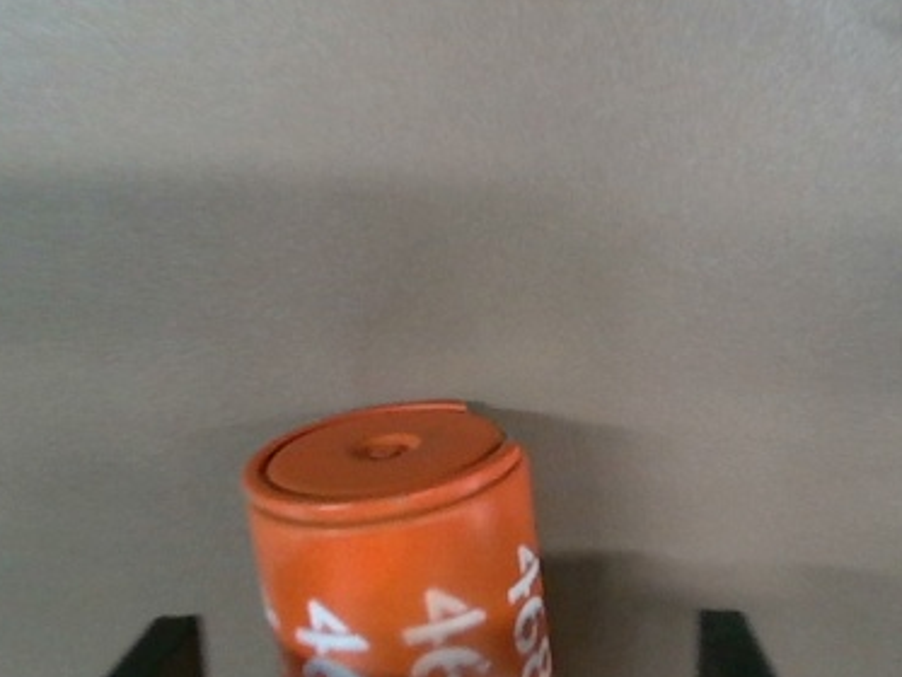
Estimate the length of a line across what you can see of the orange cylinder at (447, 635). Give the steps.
Actual size ~ 4.0 cm
Endpoints: (282, 655), (544, 624)
Apparent size = sqrt((544 - 282)**2 + (655 - 624)**2) = 264 px
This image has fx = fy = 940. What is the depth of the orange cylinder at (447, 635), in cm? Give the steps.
Distance from the camera = focal length * actual size / apparent size = 940 * 4.0 / 264 = 14.2 cm
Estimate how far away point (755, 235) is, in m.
0.161
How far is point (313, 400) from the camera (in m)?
0.172
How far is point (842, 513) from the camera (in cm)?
17.0
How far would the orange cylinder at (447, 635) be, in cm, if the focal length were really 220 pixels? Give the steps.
Distance from the camera = focal length * actual size / apparent size = 220 * 4.0 / 264 = 3.3 cm
